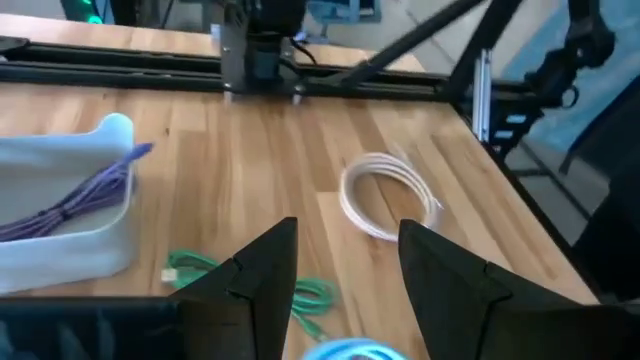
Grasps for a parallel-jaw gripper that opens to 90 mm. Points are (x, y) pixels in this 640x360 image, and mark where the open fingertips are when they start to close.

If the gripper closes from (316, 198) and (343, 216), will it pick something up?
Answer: No

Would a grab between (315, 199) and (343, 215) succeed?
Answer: No

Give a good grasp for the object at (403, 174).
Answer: [[336, 173], [362, 187]]

